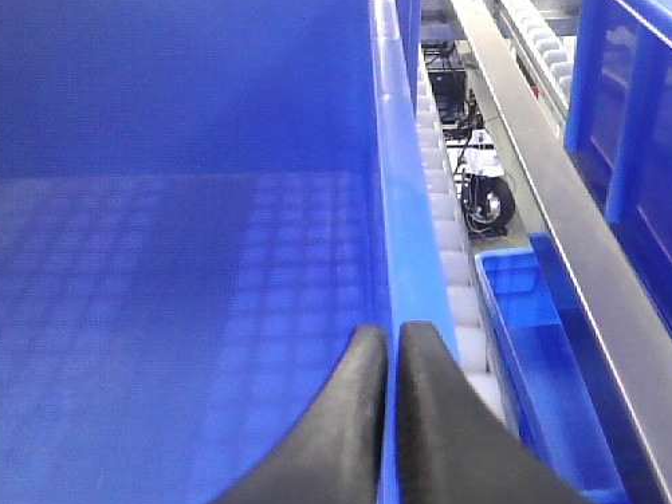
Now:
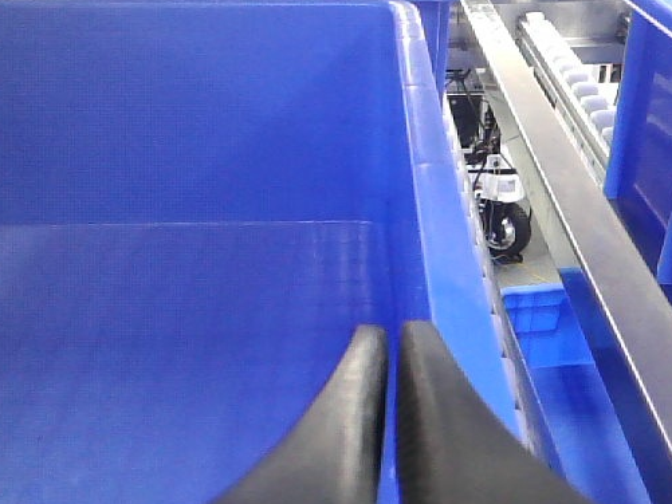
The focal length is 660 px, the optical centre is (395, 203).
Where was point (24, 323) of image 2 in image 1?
[36, 261]
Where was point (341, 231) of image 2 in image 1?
[322, 182]
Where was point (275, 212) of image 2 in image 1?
[263, 165]
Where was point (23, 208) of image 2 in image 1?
[30, 161]
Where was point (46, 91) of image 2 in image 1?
[51, 51]
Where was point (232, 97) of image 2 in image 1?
[222, 56]
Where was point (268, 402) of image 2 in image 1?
[258, 322]
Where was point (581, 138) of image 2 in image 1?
[550, 102]
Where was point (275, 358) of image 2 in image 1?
[263, 287]
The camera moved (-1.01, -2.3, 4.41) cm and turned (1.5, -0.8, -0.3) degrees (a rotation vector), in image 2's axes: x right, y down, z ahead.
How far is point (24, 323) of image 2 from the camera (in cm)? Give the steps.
Same point in image 1: (36, 261)
Lens distortion: small
Without the rotation = (36, 261) rotated by (-1.5, 0.8, 0.3) degrees = (47, 276)
Shift in y = 276 − 323 = -47 px
Pixels from centre = 276 − 203 = 73 px
Depth = (focal length × move down − pixels from centre × move ahead) ÷ shift = (660 × (-2.3) − 73 × 4.41) ÷ (-47) = (-1518 − 321.93) ÷ (-47) = -1839.93 ÷ (-47) = 39.1 cm
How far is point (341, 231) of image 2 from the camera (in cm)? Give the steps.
Same point in image 1: (322, 182)
Lens distortion: small
Without the rotation = (322, 182) rotated by (-1.5, 0.8, 0.3) degrees = (331, 199)
Shift in y = 199 − 231 = -32 px
Pixels from centre = 199 − 203 = -4 px
Depth = (focal length × move down − pixels from centre × move ahead) ÷ shift = (660 × (-2.3) − (-4) × 4.41) ÷ (-32) = (-1518 − (-17.64)) ÷ (-32) = -1500.36 ÷ (-32) = 46.9 cm
